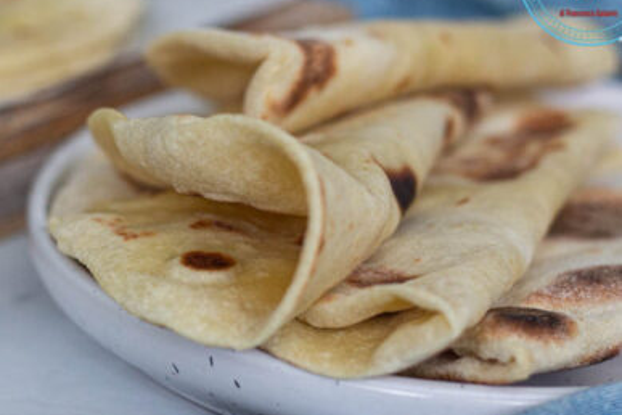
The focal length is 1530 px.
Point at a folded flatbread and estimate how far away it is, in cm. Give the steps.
Location: (368, 63)
Opposite edges: (159, 73), (613, 53)
Apparent size = sqrt((613 - 159)^2 + (73 - 53)^2) = 454 px
Actual size: about 15.9 cm
Distance = focal length * actual size / apparent size = 1530 * 15.9 / 454 = 53.6 cm
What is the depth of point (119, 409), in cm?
49.2
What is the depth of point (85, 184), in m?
0.534
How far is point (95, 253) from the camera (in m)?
0.467
